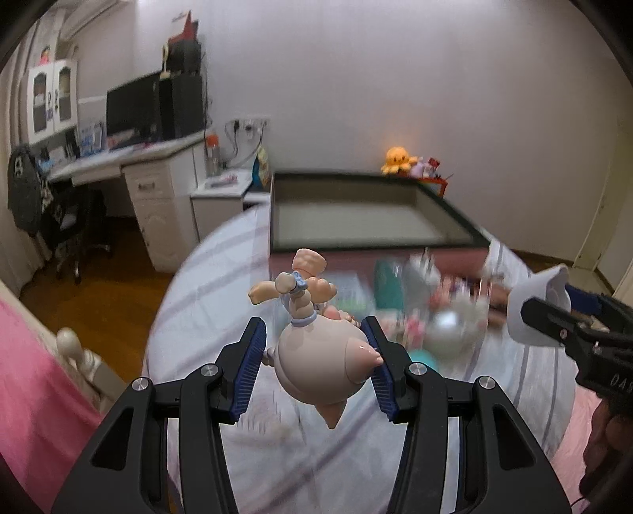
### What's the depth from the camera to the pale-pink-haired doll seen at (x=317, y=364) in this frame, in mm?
82

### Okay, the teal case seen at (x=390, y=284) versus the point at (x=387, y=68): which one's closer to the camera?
teal case seen at (x=390, y=284)

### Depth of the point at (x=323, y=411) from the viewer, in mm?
91

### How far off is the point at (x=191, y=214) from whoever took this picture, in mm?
1186

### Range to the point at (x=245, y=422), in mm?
137

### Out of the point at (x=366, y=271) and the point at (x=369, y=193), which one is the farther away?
point at (x=369, y=193)

